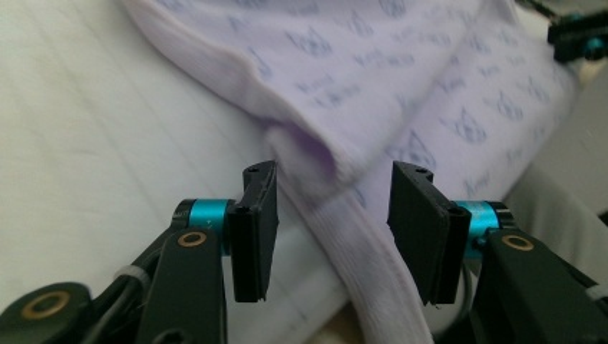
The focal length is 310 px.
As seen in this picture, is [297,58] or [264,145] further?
[297,58]

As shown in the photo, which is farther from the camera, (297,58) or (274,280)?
(297,58)

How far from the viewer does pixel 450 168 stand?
168mm

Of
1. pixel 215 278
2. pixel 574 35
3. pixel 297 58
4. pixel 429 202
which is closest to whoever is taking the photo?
pixel 215 278

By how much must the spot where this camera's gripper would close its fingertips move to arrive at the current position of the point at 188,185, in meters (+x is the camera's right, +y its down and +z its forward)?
(-0.054, -0.002, 0.005)

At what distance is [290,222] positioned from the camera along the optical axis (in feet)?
0.339

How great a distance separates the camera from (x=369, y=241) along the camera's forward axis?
0.099 metres

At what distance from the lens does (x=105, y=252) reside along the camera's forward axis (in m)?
0.097

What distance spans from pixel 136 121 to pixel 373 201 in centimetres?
10.3

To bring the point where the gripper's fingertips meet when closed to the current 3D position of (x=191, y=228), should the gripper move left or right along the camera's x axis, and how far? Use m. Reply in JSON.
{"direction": "left", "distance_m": 0.035}

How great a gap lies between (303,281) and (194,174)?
5.9 cm

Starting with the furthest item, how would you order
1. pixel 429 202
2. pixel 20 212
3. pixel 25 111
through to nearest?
pixel 25 111, pixel 20 212, pixel 429 202

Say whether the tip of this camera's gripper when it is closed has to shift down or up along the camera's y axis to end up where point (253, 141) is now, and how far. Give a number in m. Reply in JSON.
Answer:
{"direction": "up", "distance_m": 0.021}

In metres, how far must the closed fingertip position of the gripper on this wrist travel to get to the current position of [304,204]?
0.013

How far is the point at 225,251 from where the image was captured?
0.242 ft

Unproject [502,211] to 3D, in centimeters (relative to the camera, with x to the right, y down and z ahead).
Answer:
(4.9, 1.0, 7.6)

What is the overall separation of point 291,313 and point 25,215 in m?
0.090

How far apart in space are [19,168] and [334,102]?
0.128 meters

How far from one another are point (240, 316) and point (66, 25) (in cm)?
16.3

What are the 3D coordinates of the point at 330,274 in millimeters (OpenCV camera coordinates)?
(8, 32, 97)

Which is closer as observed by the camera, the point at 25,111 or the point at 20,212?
the point at 20,212

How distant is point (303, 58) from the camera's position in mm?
176

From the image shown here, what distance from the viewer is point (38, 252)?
0.304ft

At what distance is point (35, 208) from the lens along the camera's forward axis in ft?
0.327

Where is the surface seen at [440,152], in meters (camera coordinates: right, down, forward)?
(0.076, -0.011, 0.173)

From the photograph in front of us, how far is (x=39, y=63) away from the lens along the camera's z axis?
0.134m

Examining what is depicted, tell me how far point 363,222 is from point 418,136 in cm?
9.2
